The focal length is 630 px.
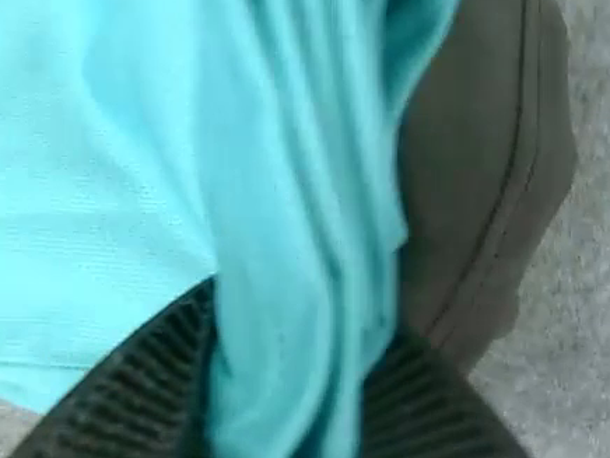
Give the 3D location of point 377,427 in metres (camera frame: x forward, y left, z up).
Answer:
(0.091, -0.010, -0.028)

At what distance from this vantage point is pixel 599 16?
9.47 inches

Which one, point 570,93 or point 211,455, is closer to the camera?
point 211,455

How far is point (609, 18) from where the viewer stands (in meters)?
0.24

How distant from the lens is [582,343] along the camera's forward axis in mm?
266

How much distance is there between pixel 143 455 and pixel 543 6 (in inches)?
8.65

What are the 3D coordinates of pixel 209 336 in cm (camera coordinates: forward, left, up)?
(11.1, 1.7, -1.9)

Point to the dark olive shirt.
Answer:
[480,200]

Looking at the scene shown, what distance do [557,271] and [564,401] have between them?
57 mm

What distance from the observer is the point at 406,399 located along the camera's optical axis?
3.76 inches

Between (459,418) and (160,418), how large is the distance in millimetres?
43

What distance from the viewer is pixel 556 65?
24.0 cm

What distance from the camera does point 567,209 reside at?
25.4 cm

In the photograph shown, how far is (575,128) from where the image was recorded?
24.7 centimetres

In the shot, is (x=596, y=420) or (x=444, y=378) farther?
(x=596, y=420)

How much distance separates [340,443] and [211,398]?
24 mm

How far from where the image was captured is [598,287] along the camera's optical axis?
10.29 inches

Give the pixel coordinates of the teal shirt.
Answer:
(167, 116)
